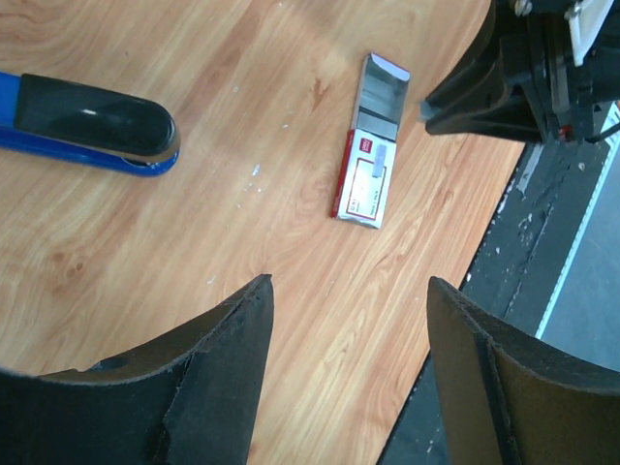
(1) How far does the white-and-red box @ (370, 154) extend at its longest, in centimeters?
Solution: Around 12.4 cm long.
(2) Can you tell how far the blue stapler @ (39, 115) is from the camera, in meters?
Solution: Its depth is about 0.181 m.
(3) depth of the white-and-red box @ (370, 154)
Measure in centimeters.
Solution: 31.6 cm.
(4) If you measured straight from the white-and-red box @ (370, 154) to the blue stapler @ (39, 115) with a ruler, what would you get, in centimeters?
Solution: approx 20.2 cm
